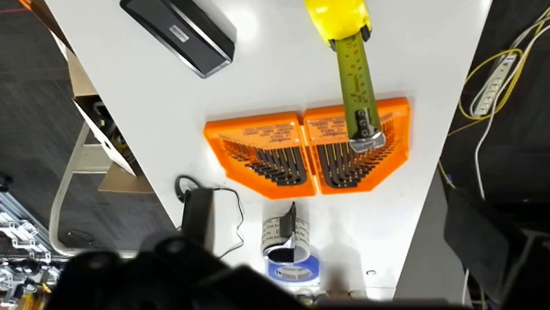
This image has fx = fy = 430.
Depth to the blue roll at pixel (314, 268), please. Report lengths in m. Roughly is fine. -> 0.87 m
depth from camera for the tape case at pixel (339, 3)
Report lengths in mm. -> 354 mm
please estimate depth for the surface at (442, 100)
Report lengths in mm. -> 544 mm
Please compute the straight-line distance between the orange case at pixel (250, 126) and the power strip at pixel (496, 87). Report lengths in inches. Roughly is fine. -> 64 in
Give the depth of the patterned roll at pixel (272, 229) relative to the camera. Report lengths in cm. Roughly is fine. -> 75 cm
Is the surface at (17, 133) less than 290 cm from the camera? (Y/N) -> Y
